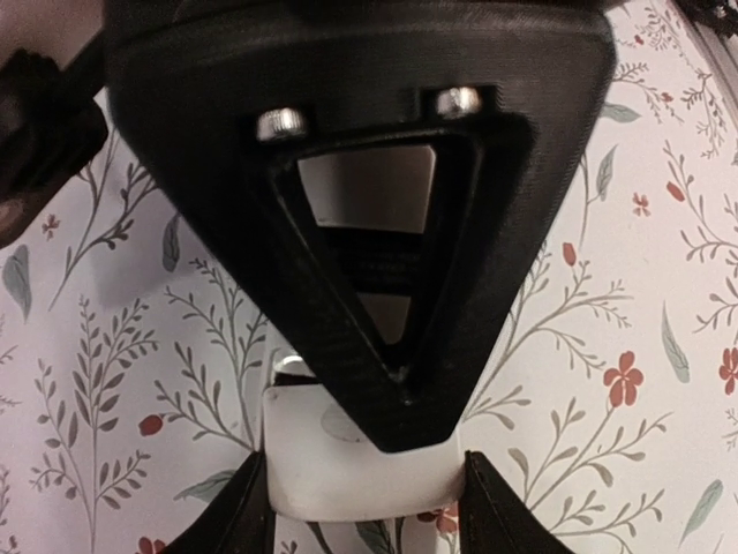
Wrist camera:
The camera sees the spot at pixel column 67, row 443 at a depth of 10.3 centimeters.
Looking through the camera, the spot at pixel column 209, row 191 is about 4.3 centimeters away.
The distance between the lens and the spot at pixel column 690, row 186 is 13.3 centimeters.
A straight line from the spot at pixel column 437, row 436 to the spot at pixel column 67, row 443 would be 12.7 centimeters long.
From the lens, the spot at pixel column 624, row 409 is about 10.8 centimeters away.
